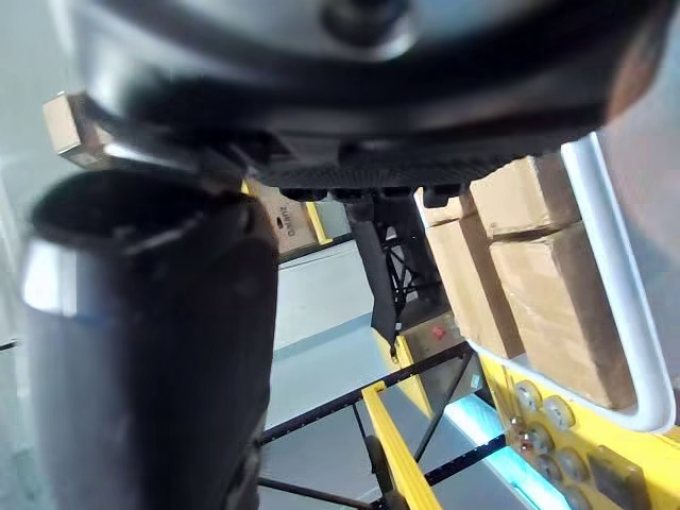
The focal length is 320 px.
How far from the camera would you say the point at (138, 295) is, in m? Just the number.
0.043

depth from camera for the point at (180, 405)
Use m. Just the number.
0.050

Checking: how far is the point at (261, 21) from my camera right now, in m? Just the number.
0.041

